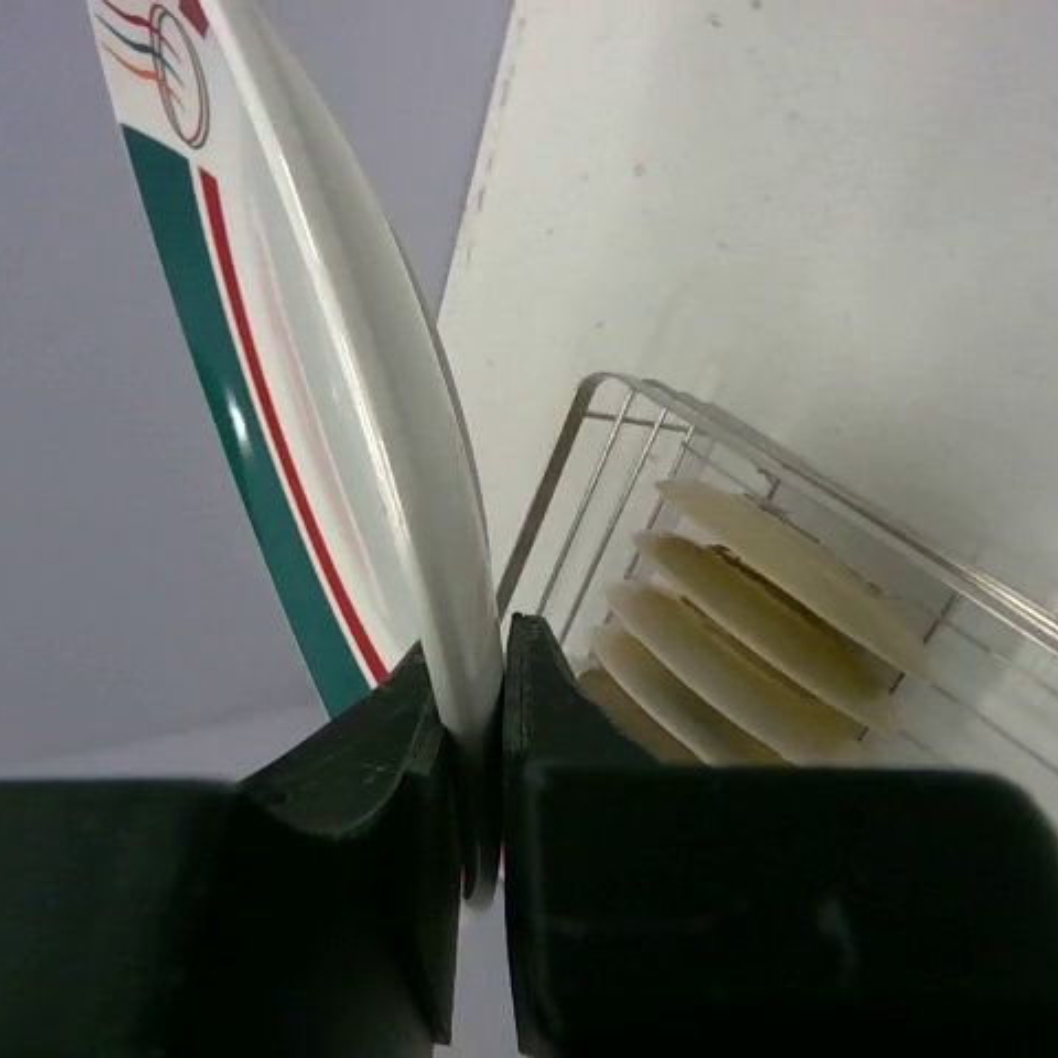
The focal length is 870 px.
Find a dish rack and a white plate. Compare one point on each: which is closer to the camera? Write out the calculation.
Dish rack: pixel (1039, 704), depth: about 38.7 cm
White plate: pixel (750, 611), depth: about 34.7 cm
Compare the depths: 34.7 < 38.7
Closer: white plate
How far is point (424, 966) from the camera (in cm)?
8.1
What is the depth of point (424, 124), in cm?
59.9
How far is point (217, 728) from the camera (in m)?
0.711
